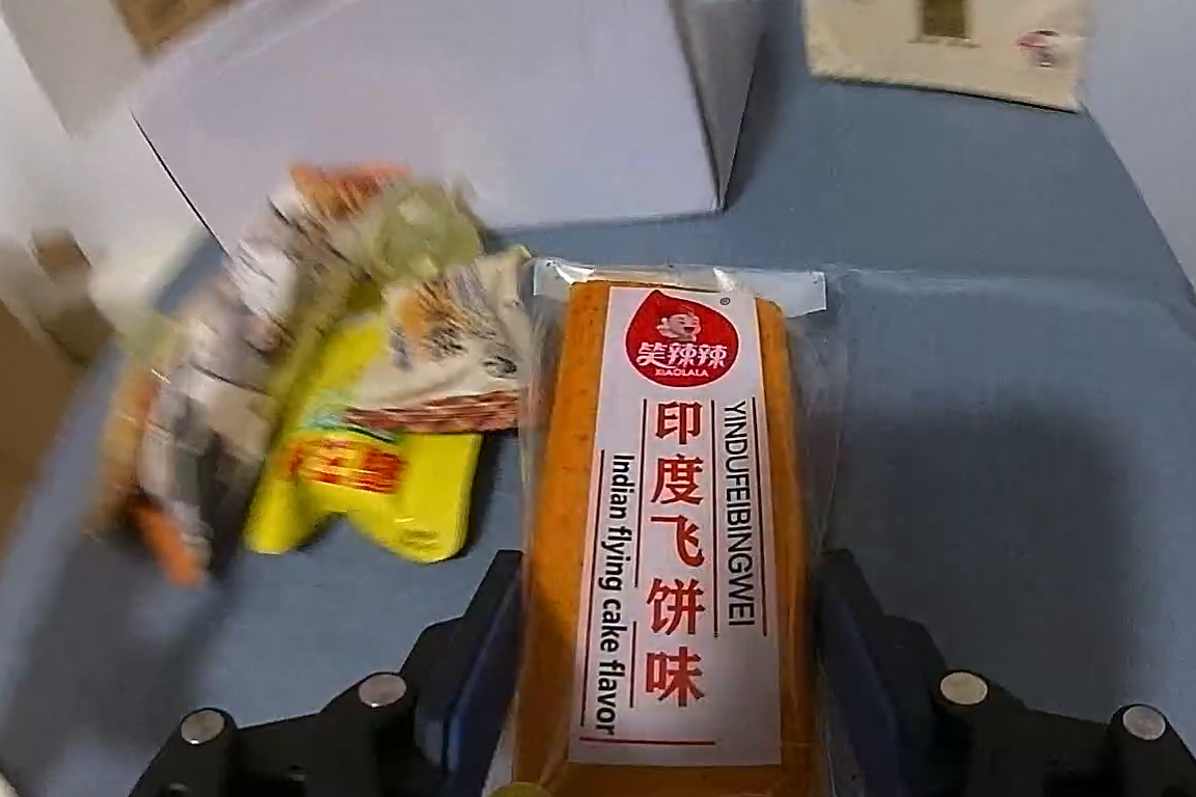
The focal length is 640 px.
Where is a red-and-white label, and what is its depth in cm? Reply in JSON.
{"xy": [676, 642], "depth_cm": 10.0}
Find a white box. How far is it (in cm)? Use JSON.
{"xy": [549, 43], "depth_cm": 18.0}
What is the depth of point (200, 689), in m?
0.154
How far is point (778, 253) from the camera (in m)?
0.211
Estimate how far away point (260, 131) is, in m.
0.221
